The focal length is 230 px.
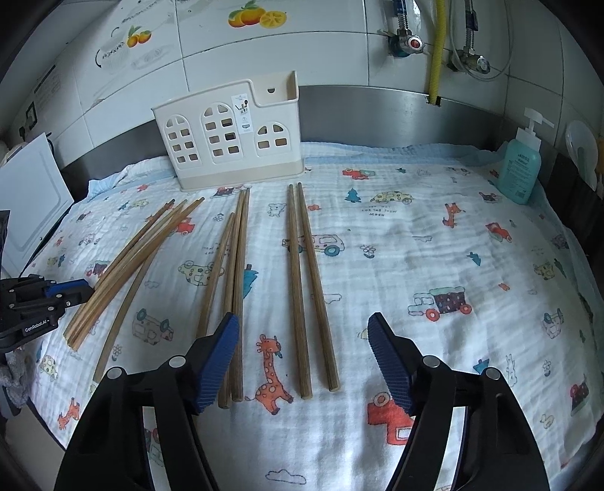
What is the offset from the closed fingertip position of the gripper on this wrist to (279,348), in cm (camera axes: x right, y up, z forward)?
(-1.5, -2.4, 1.5)

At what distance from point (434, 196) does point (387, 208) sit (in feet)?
0.249

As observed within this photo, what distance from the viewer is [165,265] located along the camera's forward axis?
205 mm

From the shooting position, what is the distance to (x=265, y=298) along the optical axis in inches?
6.79

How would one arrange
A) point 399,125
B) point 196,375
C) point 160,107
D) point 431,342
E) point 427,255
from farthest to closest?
point 399,125, point 160,107, point 427,255, point 431,342, point 196,375

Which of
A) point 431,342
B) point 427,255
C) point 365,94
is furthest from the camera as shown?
point 365,94

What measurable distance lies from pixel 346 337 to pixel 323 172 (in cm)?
23.6

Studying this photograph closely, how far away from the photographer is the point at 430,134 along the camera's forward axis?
34.3cm

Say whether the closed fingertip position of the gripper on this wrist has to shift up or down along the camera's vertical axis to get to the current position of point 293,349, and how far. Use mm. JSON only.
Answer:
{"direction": "down", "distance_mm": 24}

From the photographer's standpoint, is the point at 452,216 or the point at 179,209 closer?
the point at 452,216

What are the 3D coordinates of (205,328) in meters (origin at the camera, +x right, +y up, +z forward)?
(-0.070, -0.053, 0.155)

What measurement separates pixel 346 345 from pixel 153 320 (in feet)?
0.510

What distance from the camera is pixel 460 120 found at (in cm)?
31.1

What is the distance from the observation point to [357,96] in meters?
0.313

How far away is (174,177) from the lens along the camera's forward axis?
0.356 m

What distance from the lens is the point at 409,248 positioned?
0.640 ft

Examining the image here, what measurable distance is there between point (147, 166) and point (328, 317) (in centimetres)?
45.8

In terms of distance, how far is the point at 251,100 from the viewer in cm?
21.8

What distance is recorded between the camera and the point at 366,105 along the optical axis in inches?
12.69

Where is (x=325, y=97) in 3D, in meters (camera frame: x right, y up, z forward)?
(0.040, 0.265, 0.319)

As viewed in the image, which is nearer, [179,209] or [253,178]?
[179,209]

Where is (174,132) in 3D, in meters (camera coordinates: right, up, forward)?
(-0.167, 0.164, 0.242)

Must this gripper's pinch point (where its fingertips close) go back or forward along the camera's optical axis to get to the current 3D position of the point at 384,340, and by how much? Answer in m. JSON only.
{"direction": "back", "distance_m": 0.044}

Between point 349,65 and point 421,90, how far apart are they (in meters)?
0.140

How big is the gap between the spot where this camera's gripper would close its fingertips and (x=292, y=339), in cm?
2.8

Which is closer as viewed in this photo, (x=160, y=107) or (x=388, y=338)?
(x=388, y=338)

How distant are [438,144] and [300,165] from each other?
0.285m
